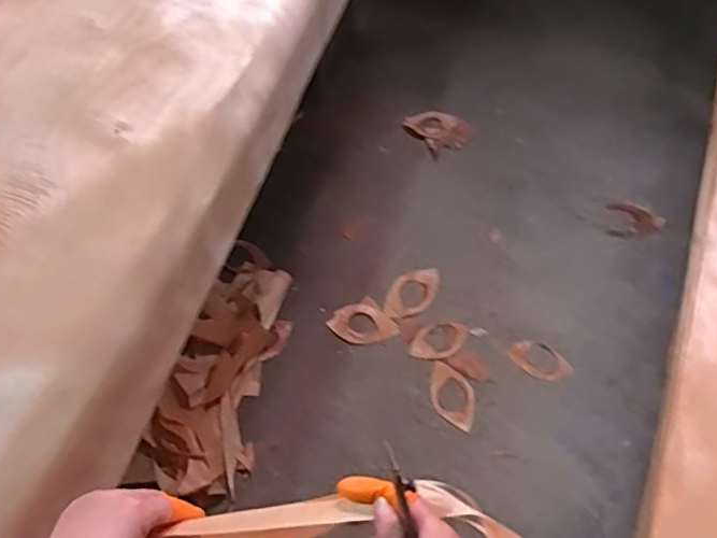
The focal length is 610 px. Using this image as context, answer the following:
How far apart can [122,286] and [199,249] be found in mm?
151

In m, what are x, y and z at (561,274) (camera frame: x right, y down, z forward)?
(0.547, 0.016, 1.659)

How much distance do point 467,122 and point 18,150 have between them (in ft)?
4.392

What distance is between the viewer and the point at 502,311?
157.1cm

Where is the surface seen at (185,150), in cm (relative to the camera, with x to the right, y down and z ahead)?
(-24.6, -16.9, 86.7)

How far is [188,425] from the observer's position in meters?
1.351

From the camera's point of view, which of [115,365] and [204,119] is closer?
[115,365]

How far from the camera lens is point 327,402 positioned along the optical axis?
1450mm

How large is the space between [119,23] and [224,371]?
31.20 inches

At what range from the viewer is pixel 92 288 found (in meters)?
0.759

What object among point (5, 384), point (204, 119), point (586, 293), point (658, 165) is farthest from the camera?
point (658, 165)

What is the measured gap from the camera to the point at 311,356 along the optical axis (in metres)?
1.502

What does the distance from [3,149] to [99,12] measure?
10.89 inches

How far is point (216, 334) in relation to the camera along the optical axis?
1.424m

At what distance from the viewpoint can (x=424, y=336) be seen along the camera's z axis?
5.000ft

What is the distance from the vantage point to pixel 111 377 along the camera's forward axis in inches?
29.03

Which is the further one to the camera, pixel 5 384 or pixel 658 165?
pixel 658 165

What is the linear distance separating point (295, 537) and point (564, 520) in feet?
3.141

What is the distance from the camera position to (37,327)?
0.724 meters

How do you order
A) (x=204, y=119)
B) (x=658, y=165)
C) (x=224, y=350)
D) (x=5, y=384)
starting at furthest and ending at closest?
(x=658, y=165)
(x=224, y=350)
(x=204, y=119)
(x=5, y=384)

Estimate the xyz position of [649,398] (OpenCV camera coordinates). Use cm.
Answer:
(67.8, 30.2, 143.8)

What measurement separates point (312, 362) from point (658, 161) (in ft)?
3.986

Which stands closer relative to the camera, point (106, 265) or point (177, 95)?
point (106, 265)
